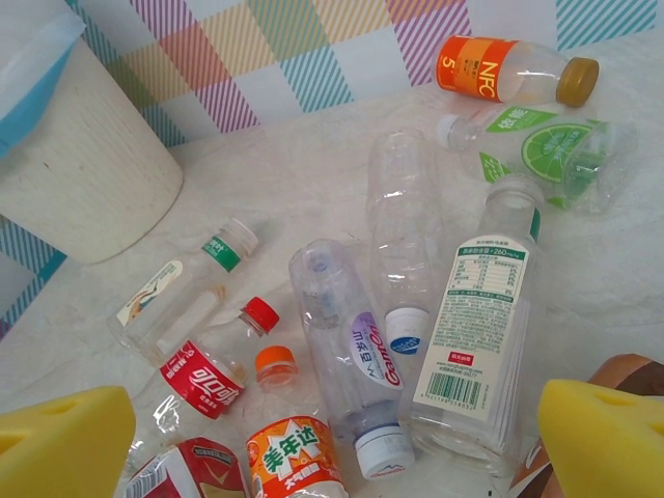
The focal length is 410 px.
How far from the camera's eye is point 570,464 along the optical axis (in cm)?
8.2

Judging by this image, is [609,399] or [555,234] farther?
[555,234]

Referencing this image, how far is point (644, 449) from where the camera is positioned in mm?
63

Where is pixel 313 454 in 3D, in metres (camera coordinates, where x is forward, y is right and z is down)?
(0.230, -0.008, 0.116)

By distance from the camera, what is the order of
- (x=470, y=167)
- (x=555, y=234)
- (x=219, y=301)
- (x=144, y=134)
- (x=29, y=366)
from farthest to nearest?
1. (x=144, y=134)
2. (x=29, y=366)
3. (x=219, y=301)
4. (x=470, y=167)
5. (x=555, y=234)

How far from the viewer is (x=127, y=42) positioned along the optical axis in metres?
0.633

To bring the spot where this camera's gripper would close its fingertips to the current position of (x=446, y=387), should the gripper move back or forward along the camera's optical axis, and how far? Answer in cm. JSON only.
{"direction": "forward", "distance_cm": 11.4}

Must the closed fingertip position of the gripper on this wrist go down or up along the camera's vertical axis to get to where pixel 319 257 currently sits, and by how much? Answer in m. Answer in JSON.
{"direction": "up", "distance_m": 0.029}

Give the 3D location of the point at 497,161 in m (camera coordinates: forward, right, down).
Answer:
(0.333, 0.140, -0.073)

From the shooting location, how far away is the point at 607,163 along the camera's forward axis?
27.8 centimetres

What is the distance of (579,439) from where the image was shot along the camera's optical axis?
0.079 m

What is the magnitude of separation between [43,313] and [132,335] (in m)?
0.304

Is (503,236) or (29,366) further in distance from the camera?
(29,366)

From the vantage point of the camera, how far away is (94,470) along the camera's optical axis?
80mm

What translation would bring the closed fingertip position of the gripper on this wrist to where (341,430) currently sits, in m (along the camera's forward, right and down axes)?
(0.152, 0.007, 0.073)

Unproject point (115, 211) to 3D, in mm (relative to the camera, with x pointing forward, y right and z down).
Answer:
(548, -286, -53)

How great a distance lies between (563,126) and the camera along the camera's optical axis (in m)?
0.302

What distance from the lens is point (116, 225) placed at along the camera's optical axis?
1.836ft

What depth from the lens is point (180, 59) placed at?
0.630 meters

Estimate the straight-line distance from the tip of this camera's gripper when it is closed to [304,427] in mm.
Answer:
169

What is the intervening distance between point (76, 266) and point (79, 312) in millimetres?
121

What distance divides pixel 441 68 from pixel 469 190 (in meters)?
0.157

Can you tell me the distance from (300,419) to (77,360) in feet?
1.158

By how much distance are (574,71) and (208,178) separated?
1.575 feet

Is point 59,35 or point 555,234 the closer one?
point 555,234

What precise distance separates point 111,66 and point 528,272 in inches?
28.73

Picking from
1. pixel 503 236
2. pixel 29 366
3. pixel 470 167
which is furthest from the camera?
pixel 29 366
